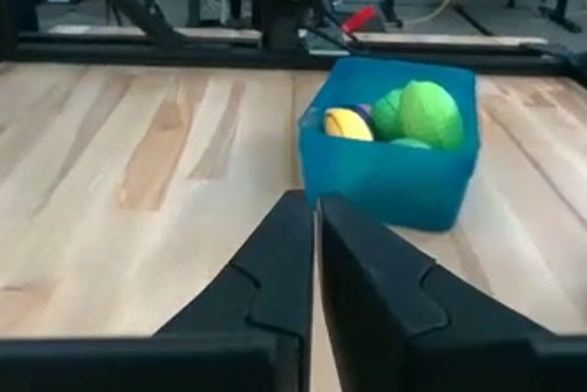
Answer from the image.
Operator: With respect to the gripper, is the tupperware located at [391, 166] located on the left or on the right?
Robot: Right.
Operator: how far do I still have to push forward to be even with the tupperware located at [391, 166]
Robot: 0.248 m.
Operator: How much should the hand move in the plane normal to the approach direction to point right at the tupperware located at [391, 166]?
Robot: 0.066 m to the right; 0.110 m down.
